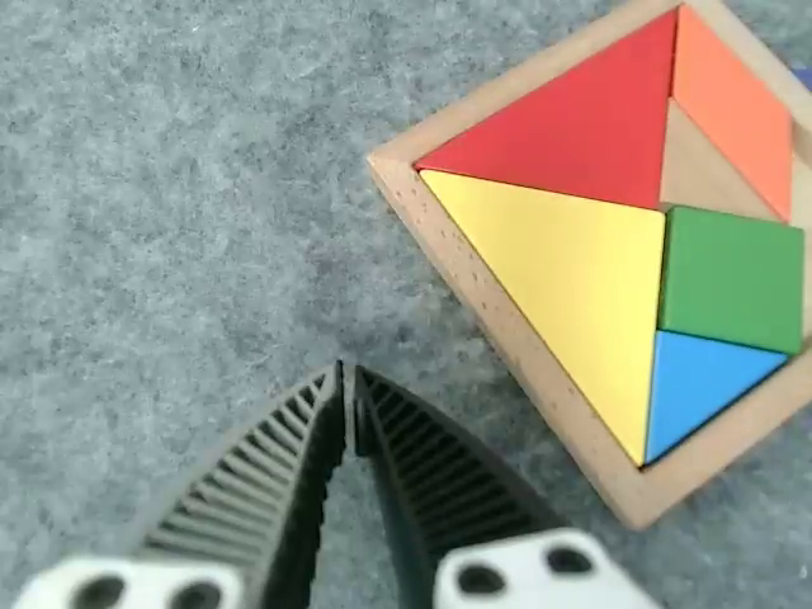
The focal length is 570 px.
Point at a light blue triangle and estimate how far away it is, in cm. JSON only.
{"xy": [700, 374], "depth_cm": 14.6}
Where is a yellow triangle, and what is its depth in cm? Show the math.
Location: (576, 260)
Opposite edges: (528, 320), (664, 219)
Span in pixels = √((664 - 528)² + (320 - 219)²) = 169 px
True span ≈ 4.8 cm
Distance = focal length × true span / span in pixels = 570 × 4.8 / 169 = 16.2 cm
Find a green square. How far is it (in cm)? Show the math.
Location: (733, 267)
Opposite edges: (724, 340), (744, 218)
Span in pixels = √((744 - 724)² + (340 - 218)²) = 124 px
True span ≈ 3.4 cm
Distance = focal length × true span / span in pixels = 570 × 3.4 / 124 = 15.6 cm
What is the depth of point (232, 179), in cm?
17.1
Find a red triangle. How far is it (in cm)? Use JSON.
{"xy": [585, 136], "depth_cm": 16.5}
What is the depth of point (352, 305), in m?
0.160
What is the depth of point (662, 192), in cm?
16.0
